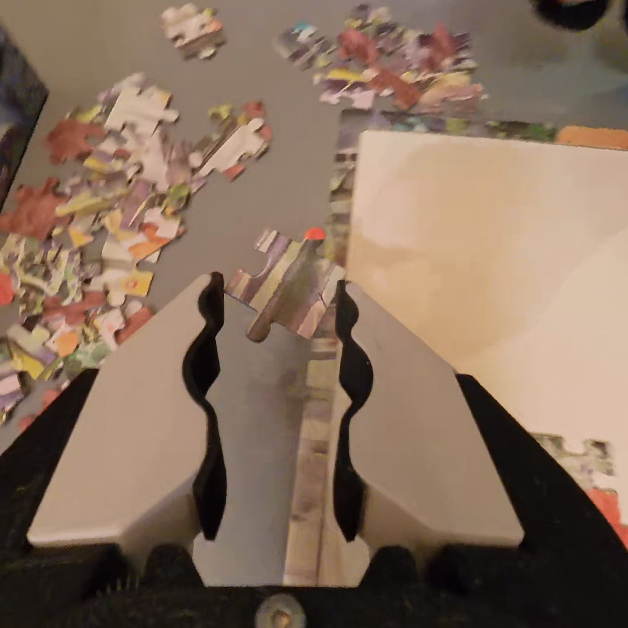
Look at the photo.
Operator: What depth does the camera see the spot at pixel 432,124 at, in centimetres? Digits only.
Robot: 27.0
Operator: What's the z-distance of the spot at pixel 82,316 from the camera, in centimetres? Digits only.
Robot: 20.9
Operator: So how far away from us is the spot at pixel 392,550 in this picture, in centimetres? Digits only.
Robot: 6.0
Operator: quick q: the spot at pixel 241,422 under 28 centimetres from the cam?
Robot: Yes
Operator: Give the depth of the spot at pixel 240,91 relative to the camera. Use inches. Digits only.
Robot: 10.9
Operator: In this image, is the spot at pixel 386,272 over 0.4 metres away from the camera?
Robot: No
